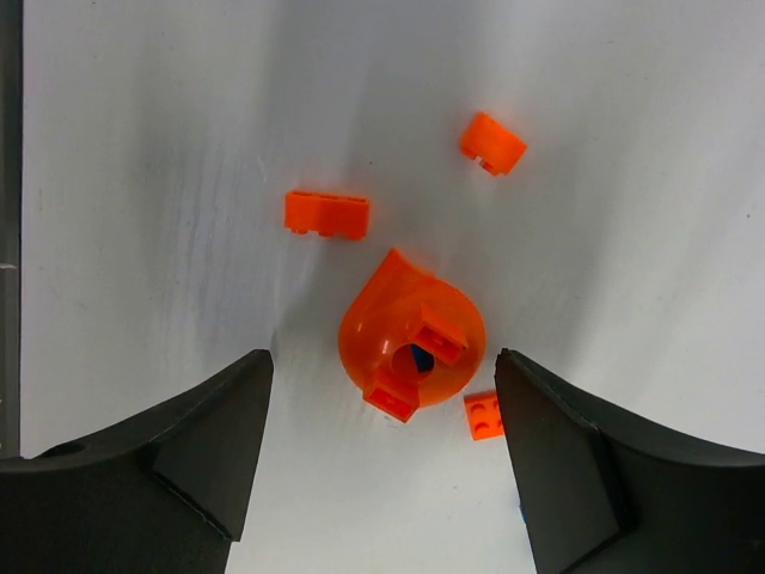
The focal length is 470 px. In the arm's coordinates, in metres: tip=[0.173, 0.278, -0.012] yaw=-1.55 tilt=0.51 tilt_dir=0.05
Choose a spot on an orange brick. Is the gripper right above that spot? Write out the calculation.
Orange brick: pixel (326, 213)
Where the gripper would land: (382, 361)
Error right in the image: about -0.015 m
Error up in the image: about 0.046 m
Image right, in the arm's axes = (cos(yaw), sin(yaw)) = (cos(-1.55), sin(-1.55)) = (0.021, -1.000)
Image up, in the arm's axes = (-sin(yaw), cos(yaw)) = (1.000, 0.021)
Move = error right * image right + error up * image up = -0.015 * (0.021, -1.000) + 0.046 * (1.000, 0.021) = (0.046, 0.016) m
New position = tip + move = (0.173, 0.278) + (0.046, 0.016) = (0.219, 0.294) m
Distance to move = sqrt(0.046^2 + 0.016^2) = 0.049 m
Lined up (within 0.02 m)? 0.049 >= 0.02, so no
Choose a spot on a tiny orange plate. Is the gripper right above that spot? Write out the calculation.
Tiny orange plate: pixel (483, 414)
Where the gripper would land: (382, 361)
Error right in the image: about 0.034 m
Error up in the image: about -0.023 m
Image right, in the arm's axes = (cos(yaw), sin(yaw)) = (cos(-1.55), sin(-1.55)) = (0.021, -1.000)
Image up, in the arm's axes = (-sin(yaw), cos(yaw)) = (1.000, 0.021)
Move = error right * image right + error up * image up = 0.034 * (0.021, -1.000) + (-0.023) * (1.000, 0.021) = (-0.022, -0.034) m
New position = tip + move = (0.173, 0.278) + (-0.022, -0.034) = (0.151, 0.244) m
Distance to move = sqrt((-0.022)^2 + (-0.034)^2) = 0.040 m
Lined up (within 0.02 m)? 0.040 >= 0.02, so no
